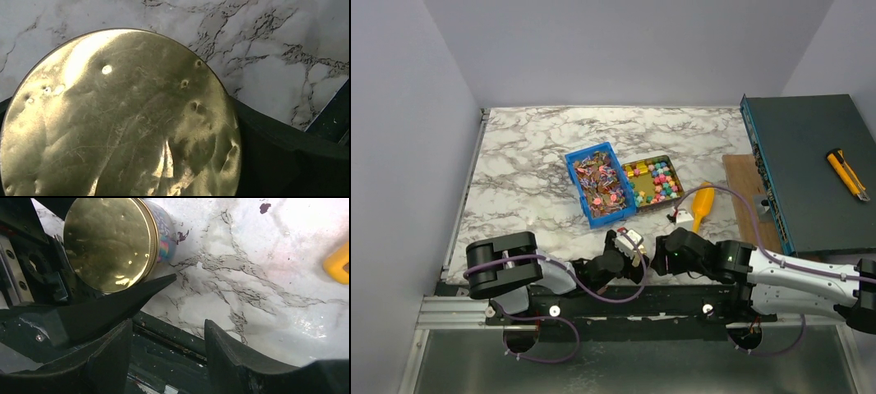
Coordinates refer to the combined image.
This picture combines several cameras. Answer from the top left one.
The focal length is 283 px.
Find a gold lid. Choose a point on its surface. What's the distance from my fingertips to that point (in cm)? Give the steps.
Where the fingertips would meet: pixel (123, 95), depth ≈ 14.9 cm
Gold lid: pixel (119, 131), depth ≈ 9.1 cm
Forward = object depth − fingertip depth = 9.1 − 14.9 = -5.8 cm
Right of the fingertips ≈ 0.1 cm
Down from the fingertips ≈ 0.4 cm
Straight-line distance = √(forward² + right² + down²) = √((-5.8)² + 0.1² + 0.4²) = 5.8 cm
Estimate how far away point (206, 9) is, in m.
0.185
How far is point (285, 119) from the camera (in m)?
0.170
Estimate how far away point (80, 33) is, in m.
0.171
